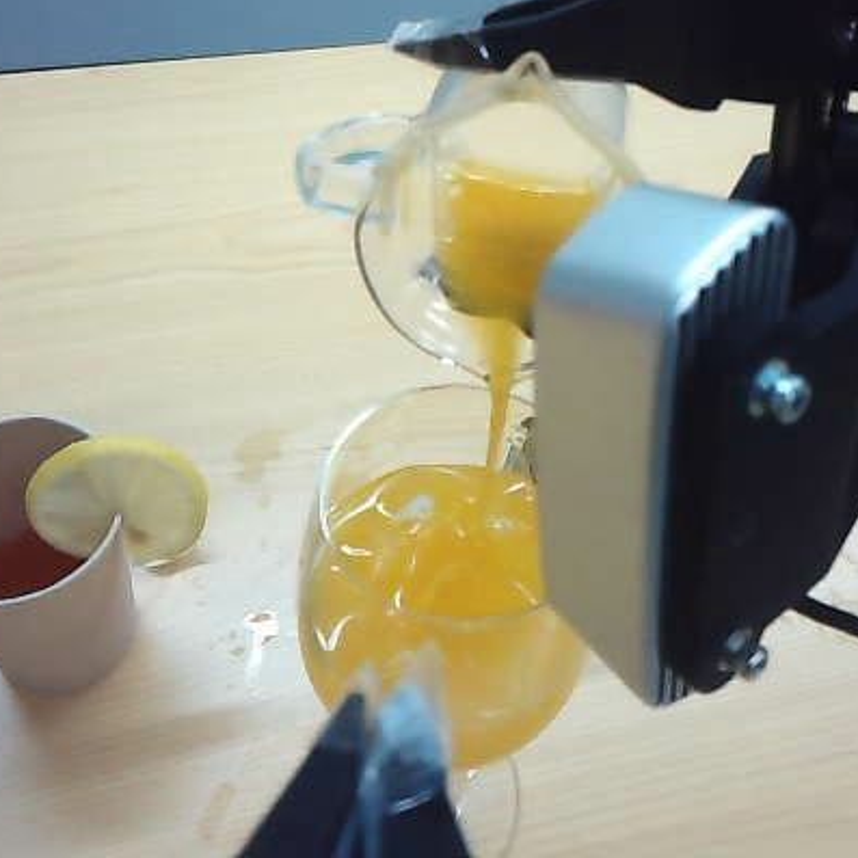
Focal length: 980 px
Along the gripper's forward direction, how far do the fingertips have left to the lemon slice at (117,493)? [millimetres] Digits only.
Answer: 199
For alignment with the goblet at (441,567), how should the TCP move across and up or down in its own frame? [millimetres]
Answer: right: 1, down: 86
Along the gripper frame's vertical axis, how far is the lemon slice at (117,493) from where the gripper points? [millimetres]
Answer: down: 126
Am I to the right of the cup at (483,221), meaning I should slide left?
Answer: No.
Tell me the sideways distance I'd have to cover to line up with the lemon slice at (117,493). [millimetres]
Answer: left: 111
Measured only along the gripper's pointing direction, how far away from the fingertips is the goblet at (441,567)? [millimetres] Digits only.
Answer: 119
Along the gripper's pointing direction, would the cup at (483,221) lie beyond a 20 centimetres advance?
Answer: No.
